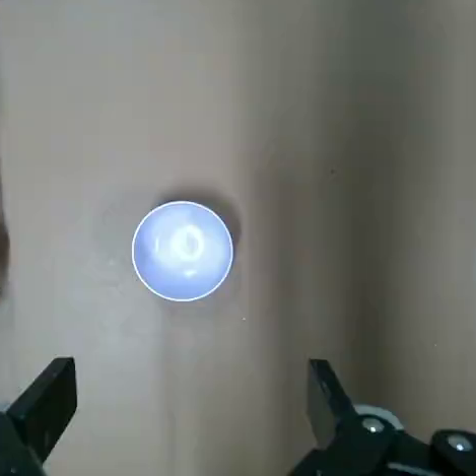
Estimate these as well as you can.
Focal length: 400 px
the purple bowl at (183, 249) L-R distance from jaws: 4.4 cm left
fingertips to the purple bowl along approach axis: 41.1 cm
